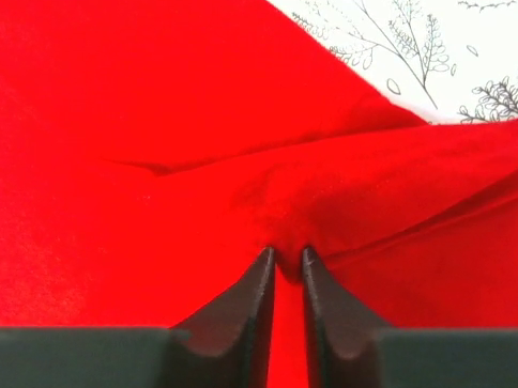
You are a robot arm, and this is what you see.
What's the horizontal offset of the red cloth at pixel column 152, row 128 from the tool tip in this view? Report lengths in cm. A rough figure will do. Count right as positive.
-6
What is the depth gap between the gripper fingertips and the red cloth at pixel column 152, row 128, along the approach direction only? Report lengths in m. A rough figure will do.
0.05
